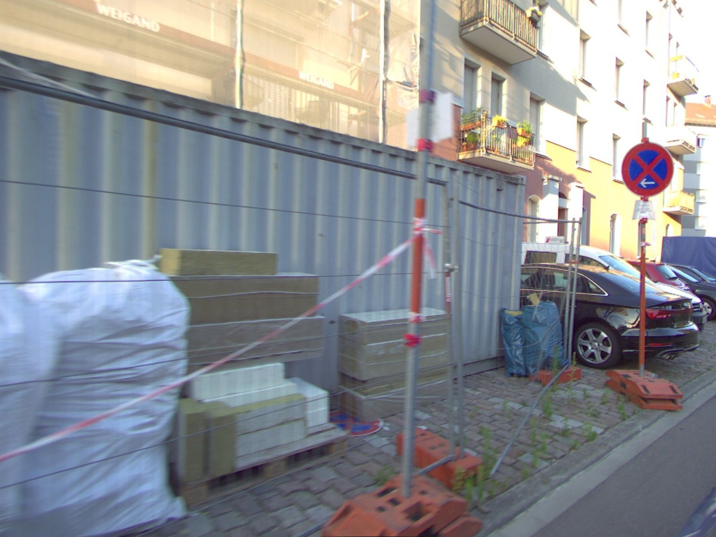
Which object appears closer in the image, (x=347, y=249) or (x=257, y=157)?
(x=257, y=157)

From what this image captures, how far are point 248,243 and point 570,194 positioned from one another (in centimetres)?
1674

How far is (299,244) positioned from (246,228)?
0.51 meters

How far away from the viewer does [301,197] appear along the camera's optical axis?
12.8 ft

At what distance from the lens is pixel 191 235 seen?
3338 mm

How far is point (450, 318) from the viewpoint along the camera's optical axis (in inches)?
209

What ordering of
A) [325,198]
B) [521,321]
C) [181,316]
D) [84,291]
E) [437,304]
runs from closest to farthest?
1. [84,291]
2. [181,316]
3. [325,198]
4. [437,304]
5. [521,321]

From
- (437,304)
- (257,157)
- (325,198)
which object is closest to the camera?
(257,157)

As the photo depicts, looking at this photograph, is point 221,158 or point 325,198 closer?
point 221,158

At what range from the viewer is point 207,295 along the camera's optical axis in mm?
3002

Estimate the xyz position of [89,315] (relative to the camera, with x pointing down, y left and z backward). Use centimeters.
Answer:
(22, 129, -219)

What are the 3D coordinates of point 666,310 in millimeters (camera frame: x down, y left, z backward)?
(533, -4038, -5668)

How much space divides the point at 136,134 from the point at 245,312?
4.60ft

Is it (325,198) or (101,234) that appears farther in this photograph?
(325,198)

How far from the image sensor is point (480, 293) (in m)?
5.62

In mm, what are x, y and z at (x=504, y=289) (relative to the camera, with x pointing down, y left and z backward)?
(282, -2008, -6001)

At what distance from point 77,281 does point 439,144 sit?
76.3 inches

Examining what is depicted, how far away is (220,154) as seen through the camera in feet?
11.3

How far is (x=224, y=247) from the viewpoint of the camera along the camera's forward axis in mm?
3495

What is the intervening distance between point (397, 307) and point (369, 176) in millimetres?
1338

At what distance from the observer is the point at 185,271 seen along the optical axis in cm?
295

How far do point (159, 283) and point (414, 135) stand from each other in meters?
1.58

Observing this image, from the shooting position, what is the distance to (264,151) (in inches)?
147
